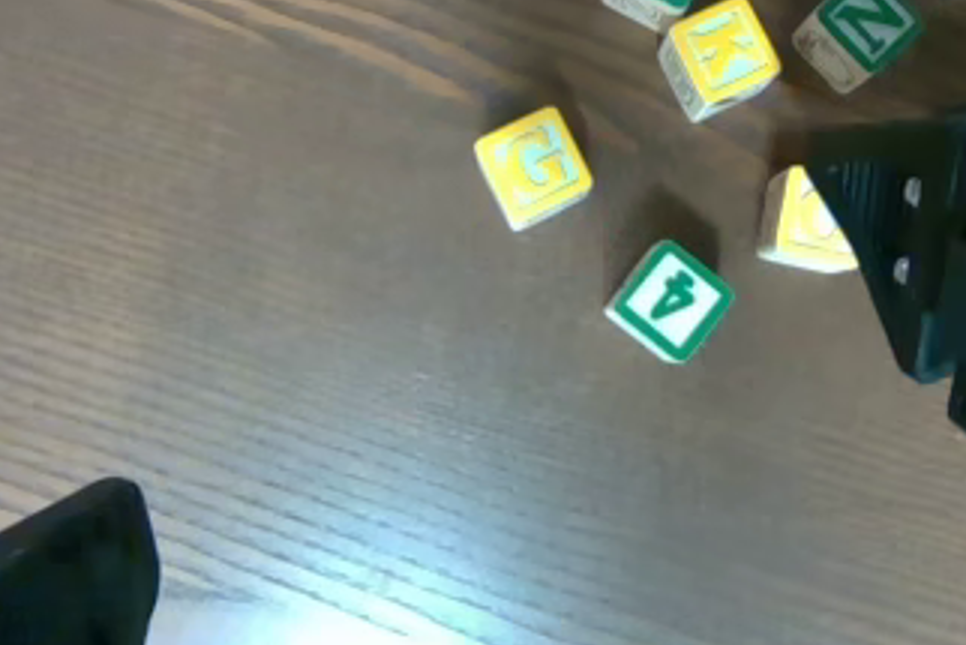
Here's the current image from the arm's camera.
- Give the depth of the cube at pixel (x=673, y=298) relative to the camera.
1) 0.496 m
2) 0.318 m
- 2)
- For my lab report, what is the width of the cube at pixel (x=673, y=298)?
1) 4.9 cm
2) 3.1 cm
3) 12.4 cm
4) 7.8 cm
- 2)
